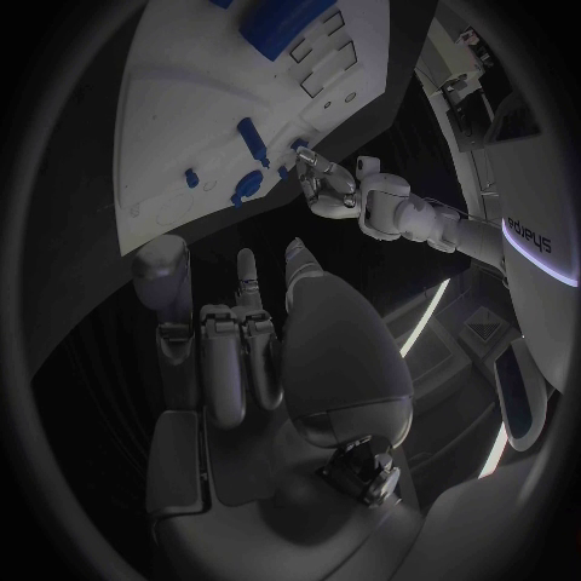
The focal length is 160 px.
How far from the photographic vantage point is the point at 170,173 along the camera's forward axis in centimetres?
12.2

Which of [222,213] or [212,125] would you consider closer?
[212,125]

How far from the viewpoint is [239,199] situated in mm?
314

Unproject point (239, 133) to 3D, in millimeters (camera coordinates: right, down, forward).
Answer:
(-52, -136, 142)

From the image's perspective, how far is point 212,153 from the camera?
14.3cm

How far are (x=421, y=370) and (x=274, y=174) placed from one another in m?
2.367

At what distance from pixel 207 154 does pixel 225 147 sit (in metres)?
0.022

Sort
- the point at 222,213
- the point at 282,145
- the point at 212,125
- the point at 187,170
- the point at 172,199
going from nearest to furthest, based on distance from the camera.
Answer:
the point at 212,125 < the point at 187,170 < the point at 172,199 < the point at 282,145 < the point at 222,213

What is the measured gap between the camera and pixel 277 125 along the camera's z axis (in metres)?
0.189

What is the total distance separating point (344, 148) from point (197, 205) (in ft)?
1.649

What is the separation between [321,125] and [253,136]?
0.600 feet

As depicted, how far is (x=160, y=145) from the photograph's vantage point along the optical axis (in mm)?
88

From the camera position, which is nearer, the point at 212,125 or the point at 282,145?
the point at 212,125

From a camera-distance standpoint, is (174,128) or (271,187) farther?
(271,187)

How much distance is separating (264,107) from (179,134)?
0.088 meters

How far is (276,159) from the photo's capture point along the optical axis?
0.289 m

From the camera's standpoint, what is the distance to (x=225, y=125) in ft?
0.393

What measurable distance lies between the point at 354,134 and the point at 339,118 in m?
0.210

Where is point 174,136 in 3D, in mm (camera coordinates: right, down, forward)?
(-91, -100, 91)

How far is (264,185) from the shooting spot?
1.248 feet

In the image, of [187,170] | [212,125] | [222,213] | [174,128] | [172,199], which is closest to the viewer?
[174,128]

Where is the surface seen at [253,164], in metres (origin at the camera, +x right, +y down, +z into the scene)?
(-0.058, -0.176, 0.250)

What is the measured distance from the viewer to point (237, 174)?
0.822 feet
